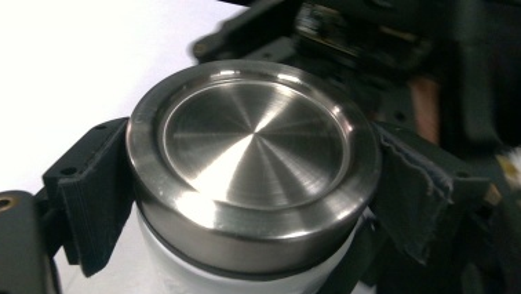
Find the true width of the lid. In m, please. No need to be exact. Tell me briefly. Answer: Something like 0.06 m.
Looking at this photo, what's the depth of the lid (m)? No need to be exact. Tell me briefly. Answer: It's roughly 0.08 m from the lens.
